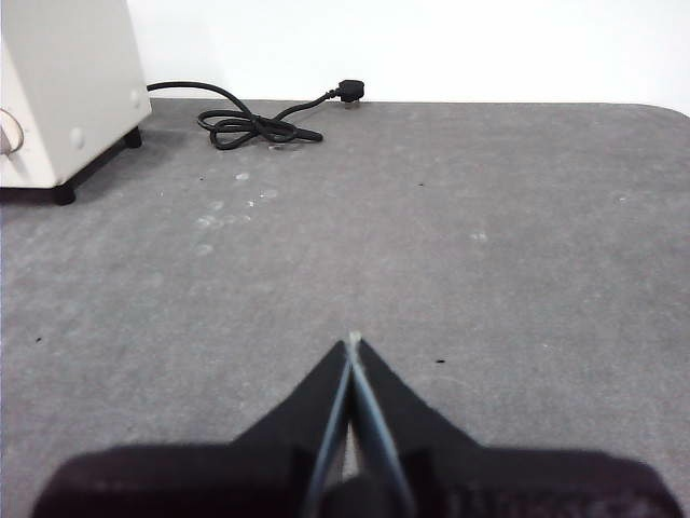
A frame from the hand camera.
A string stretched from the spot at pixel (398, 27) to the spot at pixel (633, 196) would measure 0.385 m.
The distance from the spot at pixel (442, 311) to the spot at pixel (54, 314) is 0.255 m.
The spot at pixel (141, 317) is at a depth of 0.318 m.
